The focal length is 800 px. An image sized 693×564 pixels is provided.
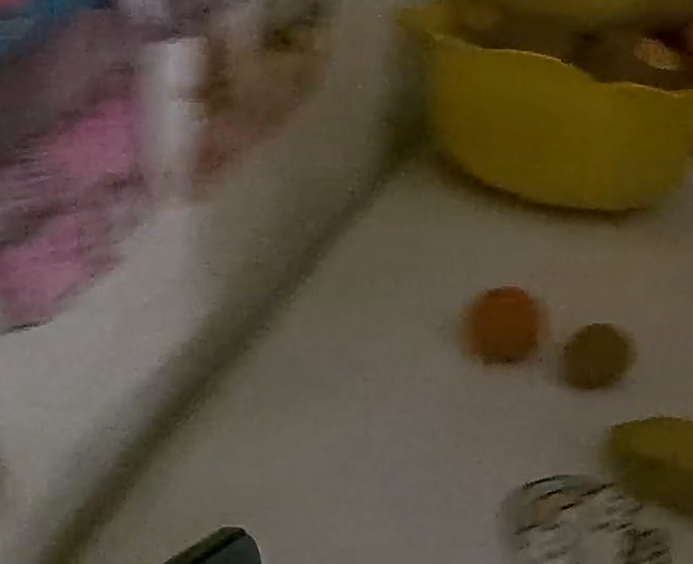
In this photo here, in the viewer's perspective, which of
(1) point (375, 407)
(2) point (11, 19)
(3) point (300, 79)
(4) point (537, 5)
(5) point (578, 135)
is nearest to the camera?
(2) point (11, 19)

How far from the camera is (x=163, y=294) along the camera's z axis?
25.2 cm

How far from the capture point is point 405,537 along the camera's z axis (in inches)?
9.65

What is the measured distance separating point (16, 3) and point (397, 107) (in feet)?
1.139

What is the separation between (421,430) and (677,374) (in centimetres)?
12.7

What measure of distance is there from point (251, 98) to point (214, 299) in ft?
0.244

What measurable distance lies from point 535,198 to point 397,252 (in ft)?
0.327

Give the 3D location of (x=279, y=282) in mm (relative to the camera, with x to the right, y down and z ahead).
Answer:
(-31, 0, 364)

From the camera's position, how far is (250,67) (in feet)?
0.929

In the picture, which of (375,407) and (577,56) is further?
(577,56)

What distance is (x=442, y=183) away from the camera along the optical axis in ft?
1.621

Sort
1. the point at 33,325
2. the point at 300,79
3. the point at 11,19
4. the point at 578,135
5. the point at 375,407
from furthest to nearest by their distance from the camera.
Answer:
1. the point at 578,135
2. the point at 300,79
3. the point at 375,407
4. the point at 33,325
5. the point at 11,19

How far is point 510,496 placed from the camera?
0.864 feet

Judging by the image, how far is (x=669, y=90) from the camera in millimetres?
402

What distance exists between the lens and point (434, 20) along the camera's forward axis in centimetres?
47.5

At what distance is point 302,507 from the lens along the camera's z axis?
0.255 metres

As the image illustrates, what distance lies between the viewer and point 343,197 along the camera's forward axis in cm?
43.0

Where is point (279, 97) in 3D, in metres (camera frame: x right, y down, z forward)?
(-0.028, -0.073, 0.314)

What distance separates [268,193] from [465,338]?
0.347 feet

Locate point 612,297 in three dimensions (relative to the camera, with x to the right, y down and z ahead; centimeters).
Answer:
(13.3, 0.7, 39.0)

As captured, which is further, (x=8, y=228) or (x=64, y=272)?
(x=64, y=272)

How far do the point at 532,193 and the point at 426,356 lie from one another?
16.0 centimetres

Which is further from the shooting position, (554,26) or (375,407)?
(554,26)
